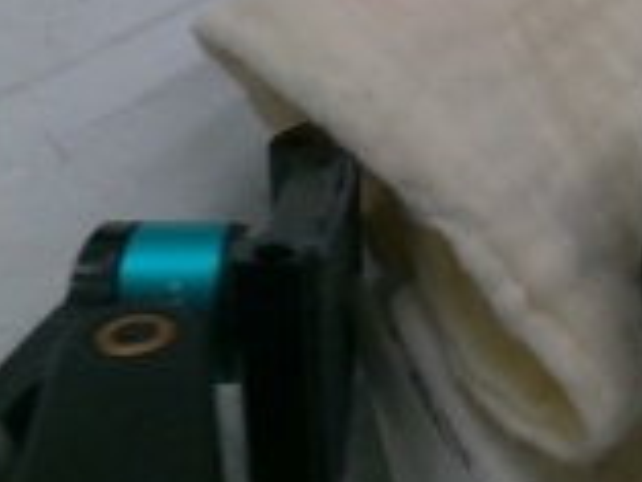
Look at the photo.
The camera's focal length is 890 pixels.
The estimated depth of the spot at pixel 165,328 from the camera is 0.070 m.
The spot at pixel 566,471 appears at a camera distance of 0.084 m.
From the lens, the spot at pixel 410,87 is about 0.086 m away.
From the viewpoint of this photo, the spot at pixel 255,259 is 0.069 m away.
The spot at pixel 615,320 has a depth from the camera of 0.083 m.
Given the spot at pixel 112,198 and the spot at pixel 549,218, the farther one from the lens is the spot at pixel 112,198.
